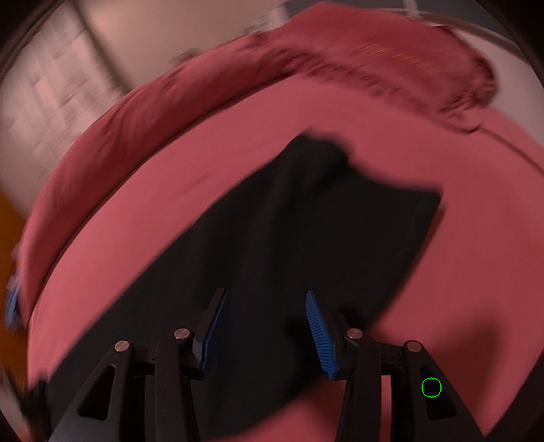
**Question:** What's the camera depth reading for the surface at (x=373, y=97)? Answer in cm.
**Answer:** 36.6 cm

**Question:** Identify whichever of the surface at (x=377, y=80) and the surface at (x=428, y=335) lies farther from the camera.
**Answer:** The surface at (x=377, y=80)

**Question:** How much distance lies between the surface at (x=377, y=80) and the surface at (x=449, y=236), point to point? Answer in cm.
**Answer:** 40.1 cm

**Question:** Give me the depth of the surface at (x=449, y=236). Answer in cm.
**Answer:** 17.2 cm

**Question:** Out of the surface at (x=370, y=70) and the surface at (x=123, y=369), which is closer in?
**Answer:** The surface at (x=123, y=369)

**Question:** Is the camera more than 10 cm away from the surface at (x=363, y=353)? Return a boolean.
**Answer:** False

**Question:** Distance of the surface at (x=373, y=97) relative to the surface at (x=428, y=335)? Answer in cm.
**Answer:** 48.3 cm

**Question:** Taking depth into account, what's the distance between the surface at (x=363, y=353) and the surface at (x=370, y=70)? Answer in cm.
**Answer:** 55.7 cm

